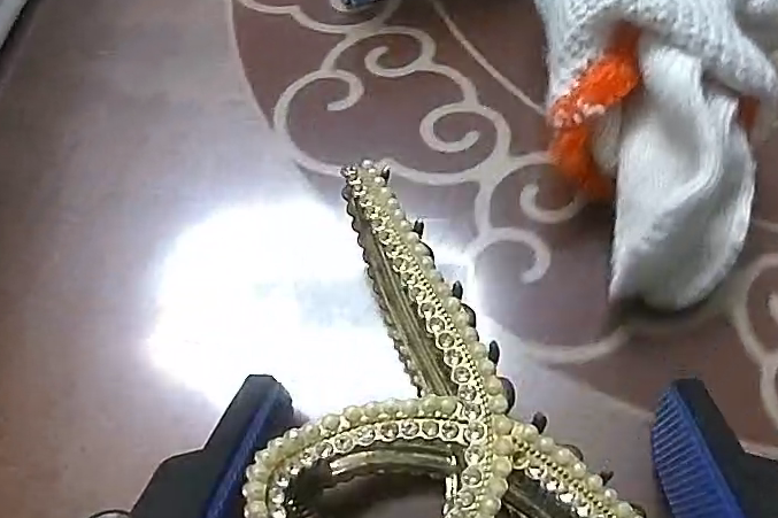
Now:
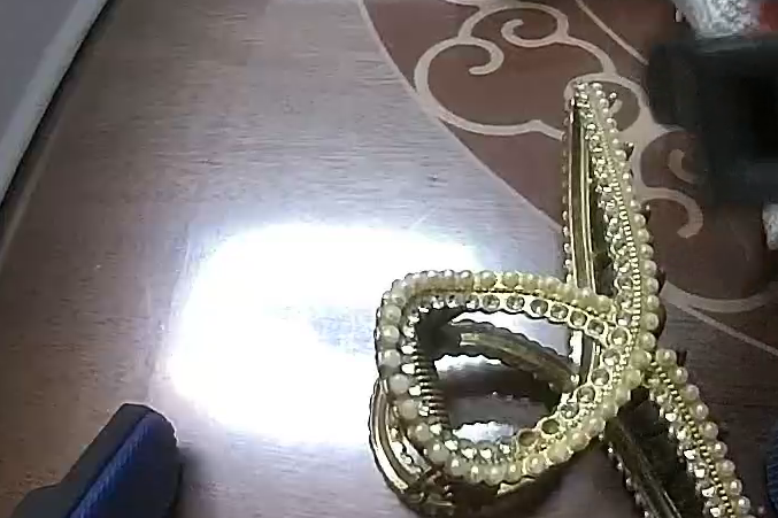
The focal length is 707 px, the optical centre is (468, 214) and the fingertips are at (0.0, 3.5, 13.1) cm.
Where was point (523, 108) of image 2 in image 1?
[378, 145]
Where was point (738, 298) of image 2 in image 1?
[586, 345]
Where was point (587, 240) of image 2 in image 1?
[414, 332]
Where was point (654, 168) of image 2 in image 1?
[503, 207]
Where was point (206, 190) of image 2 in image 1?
[82, 249]
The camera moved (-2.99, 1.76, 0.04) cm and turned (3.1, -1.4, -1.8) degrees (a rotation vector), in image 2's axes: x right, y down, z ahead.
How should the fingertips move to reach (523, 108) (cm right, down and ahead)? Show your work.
Match in image 1: (378, 145)
Lens distortion: small
With the camera's turn undone = (378, 145) rotated by (-3.1, 1.4, 1.8) degrees = (397, 181)
Shift in x = 397 - 523 = -126 px
Pixels from centre = 397 - 468 = -71 px
Depth = (focal length * move right - pixels from centre * move ahead) / shift = (707 * (-2.99) - (-71) * 0.04) / (-126) = (-2113.93 - (-2.84)) / (-126) = -2111.09 / (-126) = 16.8 cm
Right of the camera = (x - centre x) * depth / focal length = (523 - 468) * 16.8 / 707 = 1.3 cm
Down from the camera = (y - centre y) * depth / focal length = (108 - 214) * 16.8 / 707 = -2.5 cm
From the fingertips = (right, down, depth) - fingertips = (1.3, -2.5, 16.8) - (0.0, 3.5, 13.1) = (1.3, -6.0, 3.7) cm
Between the fingers? no
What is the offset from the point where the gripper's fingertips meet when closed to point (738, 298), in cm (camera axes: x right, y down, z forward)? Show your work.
Match in image 1: (586, 345)
Lens distortion: too large to triangulate
Depth ~ 13.7 cm
Right of the camera ~ 5.5 cm
Down from the camera ~ 1.7 cm
From the fingertips = (right, down, depth) - fingertips = (5.5, 1.7, 13.7) - (0.0, 3.5, 13.1) = (5.5, -1.8, 0.6) cm
Between the fingers? no
